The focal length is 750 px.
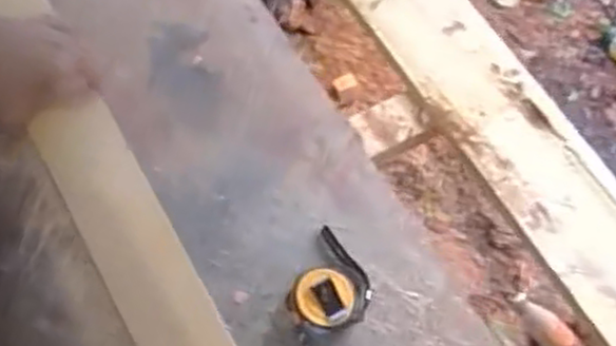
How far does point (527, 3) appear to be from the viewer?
80.20 inches

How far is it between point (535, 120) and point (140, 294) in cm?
52.6

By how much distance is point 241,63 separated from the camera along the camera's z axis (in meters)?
0.787

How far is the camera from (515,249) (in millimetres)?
1741

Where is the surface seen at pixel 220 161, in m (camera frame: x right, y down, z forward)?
(-0.087, -0.011, 0.742)

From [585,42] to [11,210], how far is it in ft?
5.561

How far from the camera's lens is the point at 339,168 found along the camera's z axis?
0.769m

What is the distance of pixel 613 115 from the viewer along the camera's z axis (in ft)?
6.407

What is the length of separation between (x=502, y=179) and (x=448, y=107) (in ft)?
0.338

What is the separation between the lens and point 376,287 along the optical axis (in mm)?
730

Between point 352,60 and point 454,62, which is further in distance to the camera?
point 352,60

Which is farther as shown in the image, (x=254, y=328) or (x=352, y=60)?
(x=352, y=60)

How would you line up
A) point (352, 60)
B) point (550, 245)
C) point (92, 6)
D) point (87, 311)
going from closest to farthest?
point (87, 311) → point (92, 6) → point (550, 245) → point (352, 60)

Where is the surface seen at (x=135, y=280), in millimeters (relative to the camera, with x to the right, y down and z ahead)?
(-142, 89, 613)

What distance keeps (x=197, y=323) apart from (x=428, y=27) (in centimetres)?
49.6

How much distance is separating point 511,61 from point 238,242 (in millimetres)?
421

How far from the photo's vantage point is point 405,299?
73.1 centimetres

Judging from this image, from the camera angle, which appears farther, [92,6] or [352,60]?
[352,60]

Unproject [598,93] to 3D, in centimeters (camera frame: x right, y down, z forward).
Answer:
(71.1, -19.8, 195.3)

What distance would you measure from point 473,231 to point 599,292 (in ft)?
3.080

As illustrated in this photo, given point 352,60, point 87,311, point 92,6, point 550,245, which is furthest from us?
point 352,60

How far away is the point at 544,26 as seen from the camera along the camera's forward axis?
6.615 ft

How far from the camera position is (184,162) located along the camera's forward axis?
2.398 ft
